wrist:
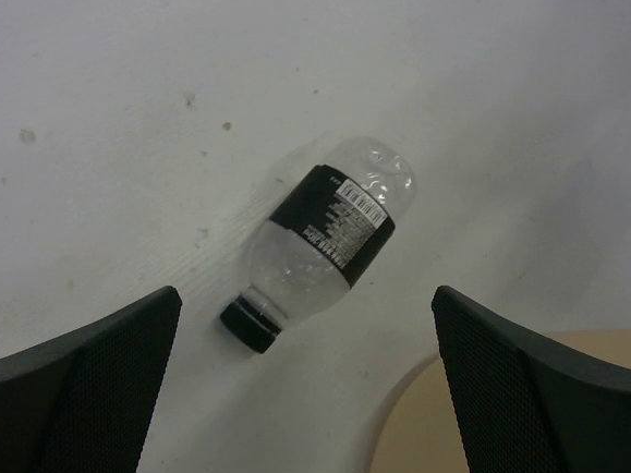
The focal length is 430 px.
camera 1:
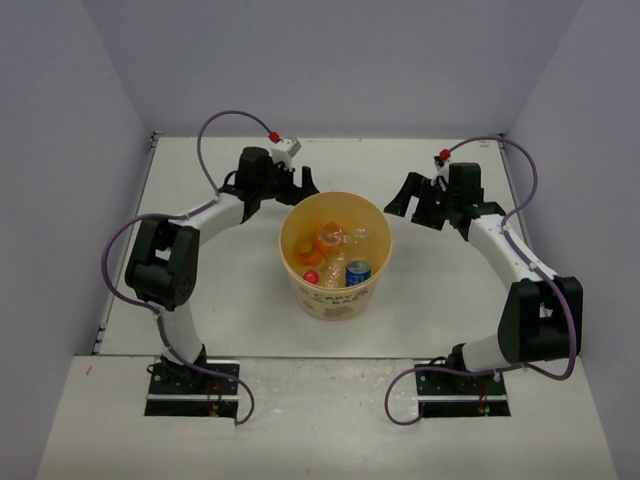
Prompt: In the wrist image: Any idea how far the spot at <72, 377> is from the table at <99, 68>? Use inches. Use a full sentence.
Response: The distance from the spot at <72, 377> to the table at <99, 68> is 8.5 inches.

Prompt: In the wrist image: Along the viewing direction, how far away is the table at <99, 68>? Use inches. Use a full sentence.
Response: Judging by eye, the table at <99, 68> is 9.8 inches from the camera.

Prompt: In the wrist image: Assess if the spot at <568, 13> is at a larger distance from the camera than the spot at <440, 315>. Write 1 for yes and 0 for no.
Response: 1

